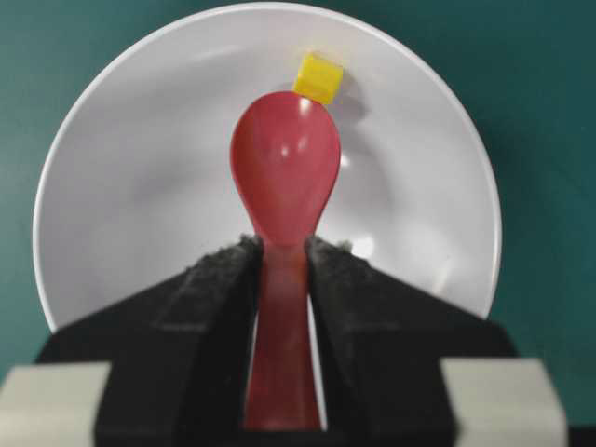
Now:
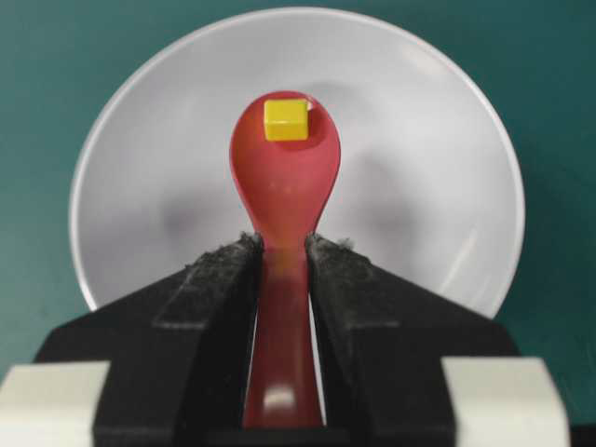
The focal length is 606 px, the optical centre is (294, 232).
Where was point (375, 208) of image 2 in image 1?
[351, 200]
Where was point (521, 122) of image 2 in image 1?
[513, 112]
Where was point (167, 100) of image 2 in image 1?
[133, 94]
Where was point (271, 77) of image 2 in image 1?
[248, 63]
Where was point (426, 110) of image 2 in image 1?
[411, 118]
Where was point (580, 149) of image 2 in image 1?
[569, 148]
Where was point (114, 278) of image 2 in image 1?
[83, 297]
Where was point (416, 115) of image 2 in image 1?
[401, 119]
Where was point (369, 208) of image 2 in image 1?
[345, 200]
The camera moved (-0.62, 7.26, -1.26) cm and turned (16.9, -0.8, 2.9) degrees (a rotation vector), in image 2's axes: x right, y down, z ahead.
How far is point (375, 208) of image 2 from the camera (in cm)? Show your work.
Same point in image 1: (351, 200)
Lens distortion: small
Without the rotation = (351, 200) rotated by (-16.9, 0.8, -2.9) degrees = (364, 379)
Disparity in y = 379 - 208 = 171 px
Pixels from centre = 379 - 232 = 147 px
Depth = (focal length · move down - pixels from centre · move ahead) / disparity = (606 · 7.26 - 147 · (-1.26)) / 171 = (4399.56 - (-185.22)) / 171 = 4584.78 / 171 = 26.8 cm
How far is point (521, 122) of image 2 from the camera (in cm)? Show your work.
Same point in image 1: (513, 112)
Lens distortion: small
Without the rotation = (513, 112) rotated by (-16.9, 0.8, -2.9) degrees = (517, 281)
Disparity in y = 281 - 122 = 159 px
Pixels from centre = 281 - 232 = 49 px
Depth = (focal length · move down - pixels from centre · move ahead) / disparity = (606 · 7.26 - 49 · (-1.26)) / 159 = (4399.56 - (-61.74)) / 159 = 4461.3 / 159 = 28.1 cm
